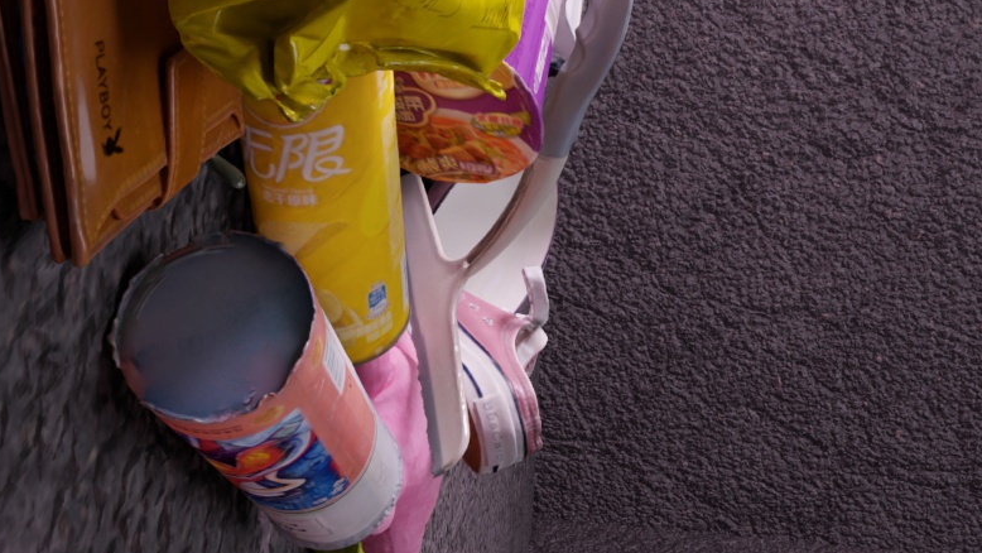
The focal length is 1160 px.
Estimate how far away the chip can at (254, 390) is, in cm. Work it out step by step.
Opposite edges: (182, 247), (340, 548)
Actual size across the line of sight ~ 14.0 cm
Size in the image = sqrt((340 - 182)**2 + (548 - 247)**2) = 340 px
Depth = focal length * actual size / size in the image = 1160 * 14.0 / 340 = 47.8 cm
